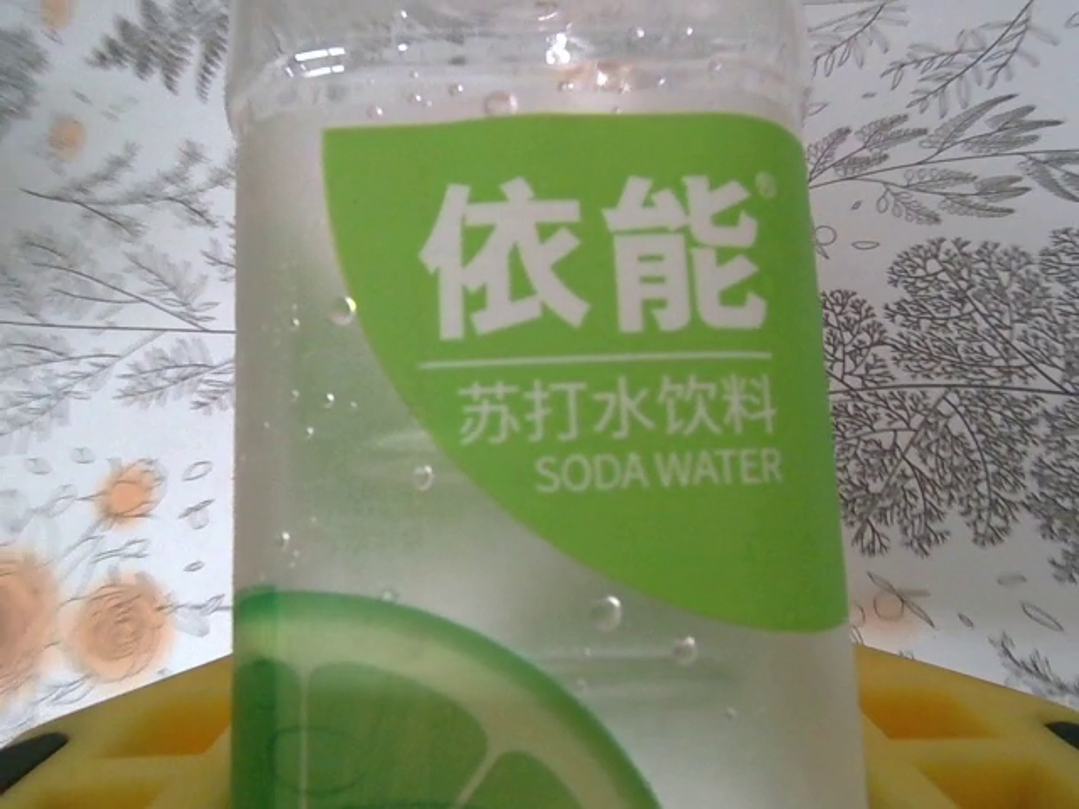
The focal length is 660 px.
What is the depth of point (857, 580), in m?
0.158
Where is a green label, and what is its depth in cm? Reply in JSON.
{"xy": [582, 287], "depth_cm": 5.2}
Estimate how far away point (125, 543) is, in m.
0.190
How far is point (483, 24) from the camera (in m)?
0.056
